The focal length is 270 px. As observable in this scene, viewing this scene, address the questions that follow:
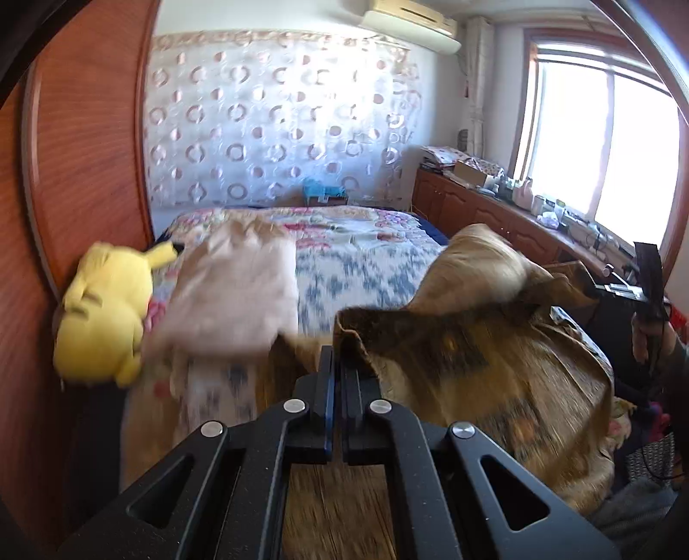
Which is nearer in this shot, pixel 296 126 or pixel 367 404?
pixel 367 404

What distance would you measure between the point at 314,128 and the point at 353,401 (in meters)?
1.982

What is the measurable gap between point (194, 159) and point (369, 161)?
1295 mm

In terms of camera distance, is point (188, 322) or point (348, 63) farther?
point (348, 63)

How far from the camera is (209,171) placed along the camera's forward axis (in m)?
1.570

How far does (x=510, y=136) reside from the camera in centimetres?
143.0

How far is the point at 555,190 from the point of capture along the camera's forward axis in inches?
49.36

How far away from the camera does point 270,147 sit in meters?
1.635

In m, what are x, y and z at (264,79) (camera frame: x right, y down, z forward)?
(-0.486, -1.401, 1.323)

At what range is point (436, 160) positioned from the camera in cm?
180.5

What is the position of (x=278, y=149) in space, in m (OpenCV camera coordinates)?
(-0.415, -0.985, 1.665)

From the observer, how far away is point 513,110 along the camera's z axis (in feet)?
4.280

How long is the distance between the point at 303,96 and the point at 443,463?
200.3 cm

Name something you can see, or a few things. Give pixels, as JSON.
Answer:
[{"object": "yellow plush", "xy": [103, 315]}, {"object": "ring-patterned curtain", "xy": [276, 121]}, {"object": "window", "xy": [603, 142]}]

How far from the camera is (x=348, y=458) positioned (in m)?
0.064

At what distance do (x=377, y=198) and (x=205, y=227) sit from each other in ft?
4.833

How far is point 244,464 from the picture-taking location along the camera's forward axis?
5.2 centimetres

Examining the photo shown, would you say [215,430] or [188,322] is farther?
[188,322]
